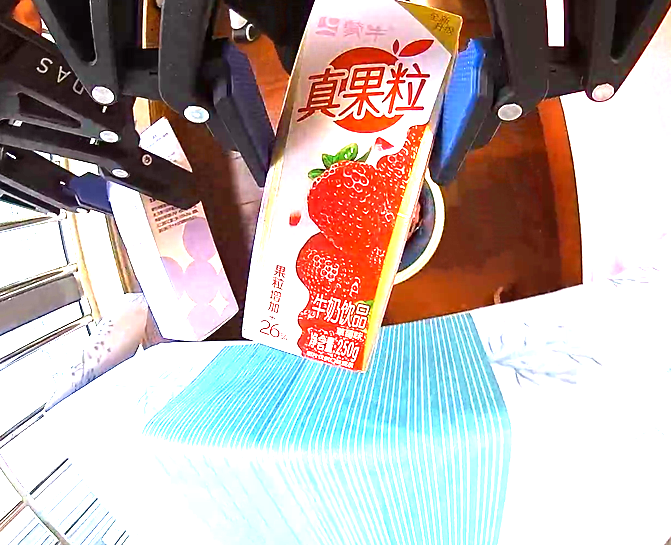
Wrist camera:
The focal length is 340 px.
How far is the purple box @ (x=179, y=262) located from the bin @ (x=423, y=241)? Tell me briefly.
About 447 millimeters apart.
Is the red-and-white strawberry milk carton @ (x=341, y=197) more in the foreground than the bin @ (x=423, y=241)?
yes
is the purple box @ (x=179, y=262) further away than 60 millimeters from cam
yes
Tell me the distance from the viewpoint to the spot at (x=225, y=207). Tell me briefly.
849 millimeters or so.
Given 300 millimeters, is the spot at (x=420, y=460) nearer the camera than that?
yes
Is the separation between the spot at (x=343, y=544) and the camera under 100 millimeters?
no
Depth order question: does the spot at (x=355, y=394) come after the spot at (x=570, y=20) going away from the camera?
yes
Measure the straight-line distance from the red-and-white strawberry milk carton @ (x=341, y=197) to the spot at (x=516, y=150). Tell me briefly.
743 millimeters
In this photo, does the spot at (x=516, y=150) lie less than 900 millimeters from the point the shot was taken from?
yes
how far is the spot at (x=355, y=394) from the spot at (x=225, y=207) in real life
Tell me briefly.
Estimated: 746 millimeters.
